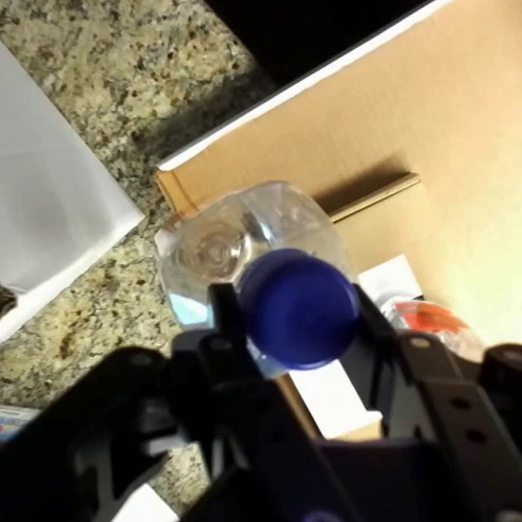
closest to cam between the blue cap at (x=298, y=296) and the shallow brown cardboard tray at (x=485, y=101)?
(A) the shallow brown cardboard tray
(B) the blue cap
B
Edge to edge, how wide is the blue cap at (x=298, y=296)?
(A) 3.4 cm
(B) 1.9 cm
A
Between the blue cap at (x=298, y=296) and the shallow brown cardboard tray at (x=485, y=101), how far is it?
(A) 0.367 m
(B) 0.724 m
A
